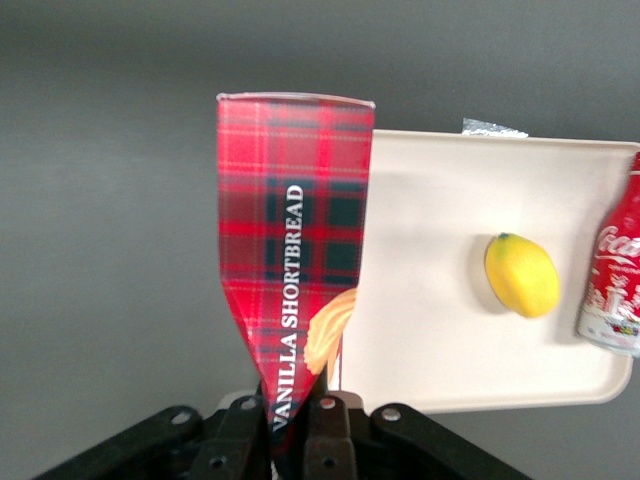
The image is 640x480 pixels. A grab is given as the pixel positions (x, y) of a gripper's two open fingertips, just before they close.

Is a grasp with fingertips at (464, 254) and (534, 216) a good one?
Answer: No

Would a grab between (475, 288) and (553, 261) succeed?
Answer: Yes

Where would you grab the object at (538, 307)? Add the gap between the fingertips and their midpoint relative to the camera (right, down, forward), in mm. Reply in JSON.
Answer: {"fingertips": [[482, 304], [549, 249]], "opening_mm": 83, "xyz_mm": [182, 30, 363]}

